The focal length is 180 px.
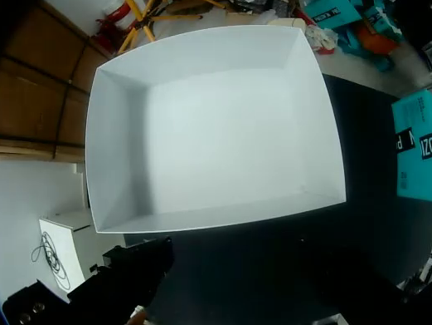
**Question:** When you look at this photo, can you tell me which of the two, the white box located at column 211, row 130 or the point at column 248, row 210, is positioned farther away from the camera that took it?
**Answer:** I think the white box located at column 211, row 130.

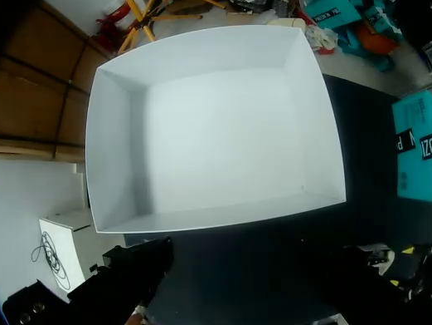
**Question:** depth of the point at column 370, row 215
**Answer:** Around 30.1 cm.

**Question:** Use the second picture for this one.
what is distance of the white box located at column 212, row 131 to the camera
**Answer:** Approximately 35.1 cm.

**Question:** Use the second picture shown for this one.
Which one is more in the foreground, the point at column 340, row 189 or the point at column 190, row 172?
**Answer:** I'd say the point at column 340, row 189.

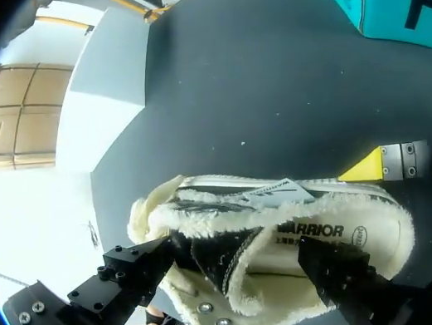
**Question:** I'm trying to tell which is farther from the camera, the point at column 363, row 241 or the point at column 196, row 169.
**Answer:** The point at column 196, row 169 sits farther back.

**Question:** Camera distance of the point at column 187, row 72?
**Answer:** Around 22.1 cm.

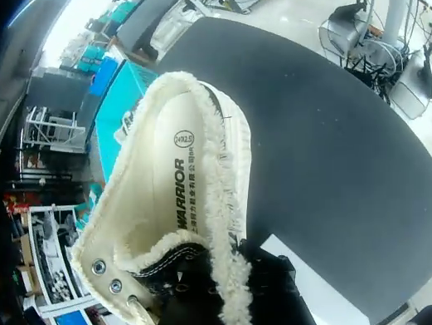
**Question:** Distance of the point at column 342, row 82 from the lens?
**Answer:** Approximately 28.7 cm.

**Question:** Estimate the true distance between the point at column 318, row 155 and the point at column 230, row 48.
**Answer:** Straight line: 40.1 cm.

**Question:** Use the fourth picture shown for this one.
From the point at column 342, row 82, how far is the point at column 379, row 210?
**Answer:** ~28.8 cm

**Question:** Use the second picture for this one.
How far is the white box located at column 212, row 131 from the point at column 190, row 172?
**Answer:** Close to 9.3 cm.

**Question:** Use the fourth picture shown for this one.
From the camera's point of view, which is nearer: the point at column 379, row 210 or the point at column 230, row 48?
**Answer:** The point at column 379, row 210, it seems.

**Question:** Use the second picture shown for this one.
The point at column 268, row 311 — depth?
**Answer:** Approximately 30.8 cm.

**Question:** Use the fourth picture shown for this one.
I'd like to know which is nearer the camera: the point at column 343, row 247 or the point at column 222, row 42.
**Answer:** It looks like the point at column 343, row 247 is nearer.

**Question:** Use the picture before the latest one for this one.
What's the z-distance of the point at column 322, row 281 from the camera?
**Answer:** The point at column 322, row 281 sits about 5.6 cm away.

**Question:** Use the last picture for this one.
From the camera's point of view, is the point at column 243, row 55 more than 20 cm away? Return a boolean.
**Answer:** true

